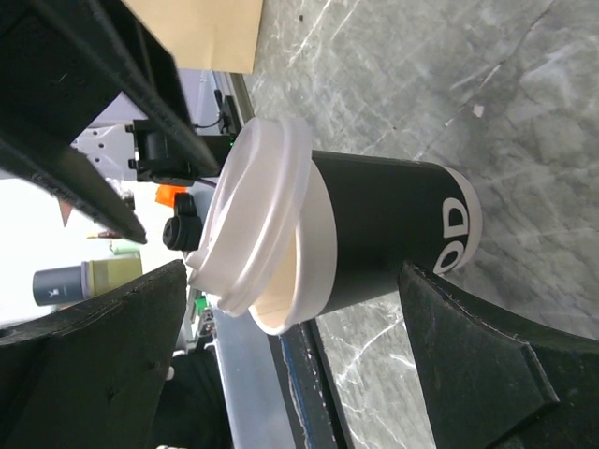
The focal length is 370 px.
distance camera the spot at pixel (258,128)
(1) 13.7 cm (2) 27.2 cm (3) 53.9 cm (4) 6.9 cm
1
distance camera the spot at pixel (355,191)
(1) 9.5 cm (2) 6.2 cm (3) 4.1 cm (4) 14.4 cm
4
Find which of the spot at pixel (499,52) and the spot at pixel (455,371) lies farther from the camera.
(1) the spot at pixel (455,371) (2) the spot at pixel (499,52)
2
